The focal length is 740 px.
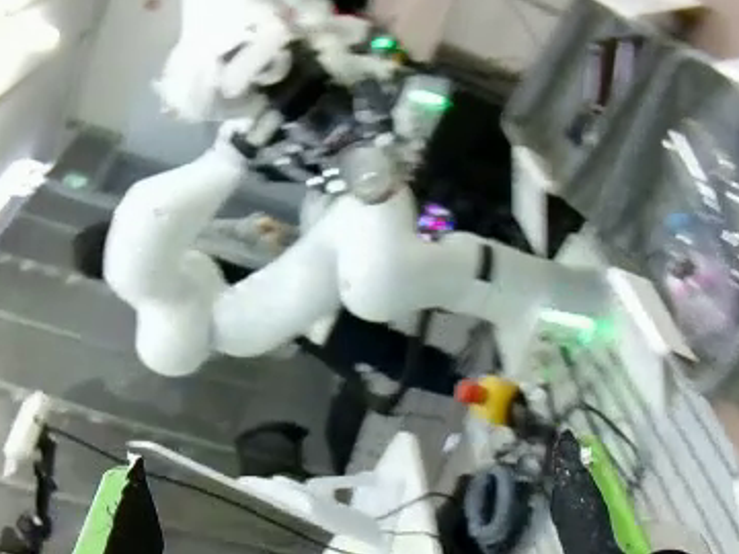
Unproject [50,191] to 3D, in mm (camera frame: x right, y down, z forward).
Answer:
(-2300, -628, 5062)

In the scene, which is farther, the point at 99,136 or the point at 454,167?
the point at 99,136

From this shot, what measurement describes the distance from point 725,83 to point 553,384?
0.561 meters

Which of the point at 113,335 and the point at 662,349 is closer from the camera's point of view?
the point at 662,349

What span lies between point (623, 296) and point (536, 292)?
41.1cm

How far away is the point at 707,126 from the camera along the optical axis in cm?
67.9

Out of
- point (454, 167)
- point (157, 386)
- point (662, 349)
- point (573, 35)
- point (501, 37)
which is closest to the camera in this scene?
point (662, 349)

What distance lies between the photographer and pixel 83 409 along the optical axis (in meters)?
3.612

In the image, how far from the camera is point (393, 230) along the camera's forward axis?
3.251 ft

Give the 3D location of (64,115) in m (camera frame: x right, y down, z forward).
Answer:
(-2.421, -1.303, 5.559)

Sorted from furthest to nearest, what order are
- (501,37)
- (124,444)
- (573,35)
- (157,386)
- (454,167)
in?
(157,386) → (124,444) → (501,37) → (454,167) → (573,35)

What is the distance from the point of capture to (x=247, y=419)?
4.047 metres

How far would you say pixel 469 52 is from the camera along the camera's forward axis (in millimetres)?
2499

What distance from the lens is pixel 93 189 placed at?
5.295 m

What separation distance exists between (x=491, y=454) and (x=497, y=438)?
0.097 feet

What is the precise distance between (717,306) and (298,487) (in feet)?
2.635

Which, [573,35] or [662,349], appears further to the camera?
[573,35]

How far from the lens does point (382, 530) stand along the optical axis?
121.3 centimetres

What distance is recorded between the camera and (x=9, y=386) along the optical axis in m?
3.473

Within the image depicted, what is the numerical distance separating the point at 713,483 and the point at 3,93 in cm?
425.9

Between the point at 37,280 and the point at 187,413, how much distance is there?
1.317 m

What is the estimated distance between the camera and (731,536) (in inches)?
27.49

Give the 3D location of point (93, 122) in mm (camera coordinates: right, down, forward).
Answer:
(-2281, -1302, 5854)
